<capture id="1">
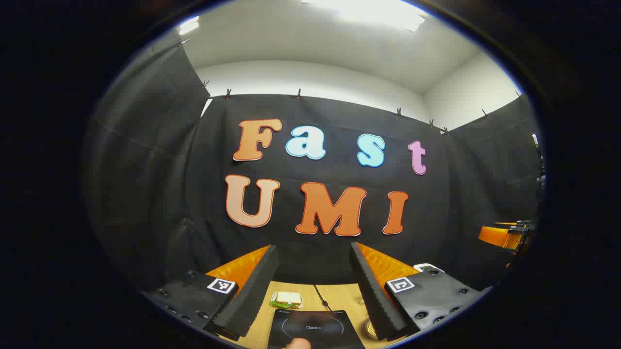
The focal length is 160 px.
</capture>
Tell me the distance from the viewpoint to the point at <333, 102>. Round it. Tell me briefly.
Estimated at 99 centimetres.
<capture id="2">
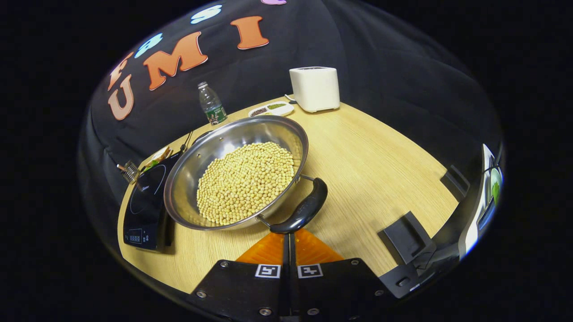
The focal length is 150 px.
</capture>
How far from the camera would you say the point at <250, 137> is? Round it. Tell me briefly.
Close to 30 centimetres.
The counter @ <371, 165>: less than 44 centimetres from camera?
yes
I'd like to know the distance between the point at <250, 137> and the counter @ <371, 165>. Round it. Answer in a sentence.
My estimate is 25 centimetres.
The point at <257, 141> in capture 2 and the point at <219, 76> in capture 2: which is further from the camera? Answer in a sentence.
I'd go with the point at <219, 76> in capture 2.
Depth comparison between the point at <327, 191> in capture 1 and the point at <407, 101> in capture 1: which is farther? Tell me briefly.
Looks like the point at <407, 101> in capture 1.
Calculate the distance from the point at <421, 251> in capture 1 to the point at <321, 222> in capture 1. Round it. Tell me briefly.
82 centimetres or so.
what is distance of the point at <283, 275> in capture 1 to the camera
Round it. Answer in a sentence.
The depth is 72 centimetres.
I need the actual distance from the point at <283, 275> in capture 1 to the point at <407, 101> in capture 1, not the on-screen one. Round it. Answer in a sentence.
They're about 281 centimetres apart.
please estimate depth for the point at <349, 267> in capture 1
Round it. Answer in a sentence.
I'd estimate 74 centimetres.
